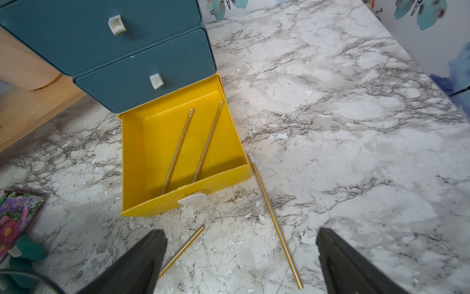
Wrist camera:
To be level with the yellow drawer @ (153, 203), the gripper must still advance 10.3 cm.
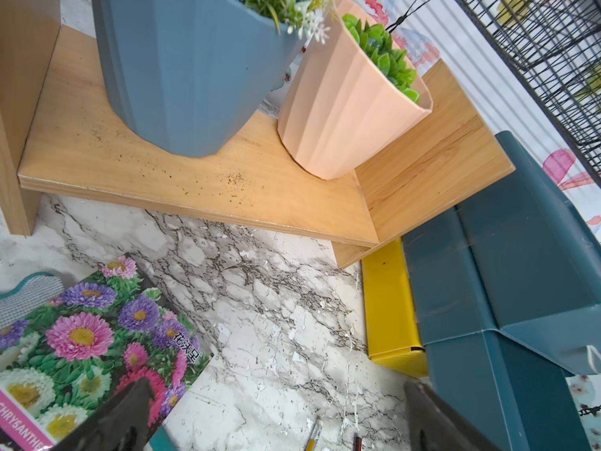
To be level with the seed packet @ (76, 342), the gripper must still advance 6.9 cm.
